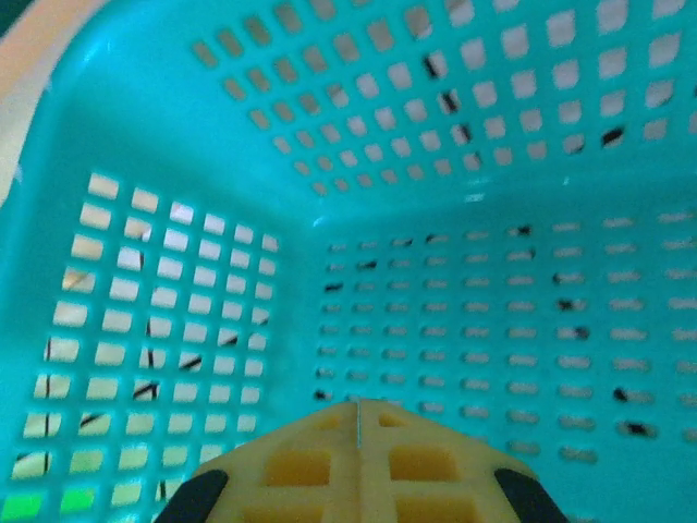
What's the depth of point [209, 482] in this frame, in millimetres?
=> 61 mm
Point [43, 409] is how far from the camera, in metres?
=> 0.124 m
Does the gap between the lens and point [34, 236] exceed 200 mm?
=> No
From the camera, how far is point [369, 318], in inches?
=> 6.7 in
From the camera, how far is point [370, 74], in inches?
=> 4.9 in
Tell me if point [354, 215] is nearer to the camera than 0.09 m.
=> No
